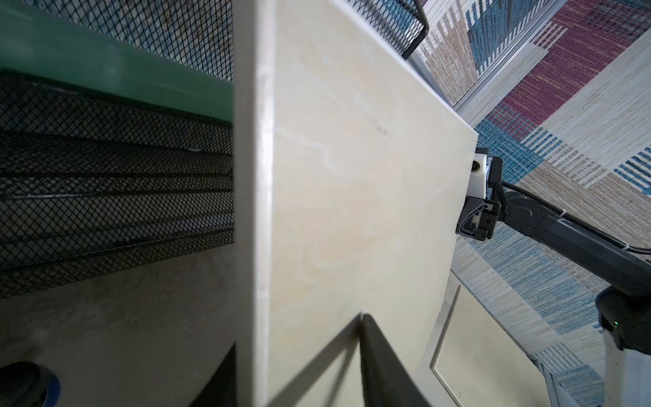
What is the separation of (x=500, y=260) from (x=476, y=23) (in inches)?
27.13

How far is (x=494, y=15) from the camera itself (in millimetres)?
536

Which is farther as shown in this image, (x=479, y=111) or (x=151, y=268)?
(x=479, y=111)

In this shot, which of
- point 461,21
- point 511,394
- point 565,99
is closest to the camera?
point 461,21

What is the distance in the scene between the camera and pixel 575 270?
2.203ft

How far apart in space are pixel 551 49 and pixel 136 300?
1124 millimetres

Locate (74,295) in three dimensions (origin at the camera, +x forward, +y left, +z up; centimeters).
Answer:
(24.2, 25.6, -9.8)

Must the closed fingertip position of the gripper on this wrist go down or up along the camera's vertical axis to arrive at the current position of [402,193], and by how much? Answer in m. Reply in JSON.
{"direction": "up", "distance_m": 0.052}

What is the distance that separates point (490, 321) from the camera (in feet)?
2.391

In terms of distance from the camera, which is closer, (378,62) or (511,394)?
(378,62)

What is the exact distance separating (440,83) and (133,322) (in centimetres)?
78.1

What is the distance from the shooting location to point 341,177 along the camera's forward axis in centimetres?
6.3

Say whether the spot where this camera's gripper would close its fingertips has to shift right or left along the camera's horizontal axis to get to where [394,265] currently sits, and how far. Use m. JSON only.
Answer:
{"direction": "right", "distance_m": 0.039}

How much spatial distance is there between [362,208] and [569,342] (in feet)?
3.469

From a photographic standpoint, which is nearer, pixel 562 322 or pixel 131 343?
pixel 131 343

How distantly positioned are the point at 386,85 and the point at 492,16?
0.712 metres

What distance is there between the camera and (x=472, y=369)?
0.519 m

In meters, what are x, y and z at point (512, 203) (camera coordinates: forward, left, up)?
(0.424, -0.370, -0.009)

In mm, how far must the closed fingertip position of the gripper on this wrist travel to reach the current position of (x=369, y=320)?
24

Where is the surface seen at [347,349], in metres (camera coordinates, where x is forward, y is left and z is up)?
(0.087, -0.013, -0.054)

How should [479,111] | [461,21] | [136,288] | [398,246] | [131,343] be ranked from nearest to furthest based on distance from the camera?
[398,246] → [131,343] → [136,288] → [461,21] → [479,111]

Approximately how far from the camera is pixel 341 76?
5.5 cm

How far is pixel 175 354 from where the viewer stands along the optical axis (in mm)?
254

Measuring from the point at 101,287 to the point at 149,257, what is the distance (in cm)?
5.5

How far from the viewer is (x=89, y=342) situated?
224 mm

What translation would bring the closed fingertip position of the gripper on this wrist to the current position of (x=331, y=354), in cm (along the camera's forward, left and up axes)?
(-1.6, -0.6, 0.0)

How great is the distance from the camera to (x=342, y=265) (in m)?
0.074
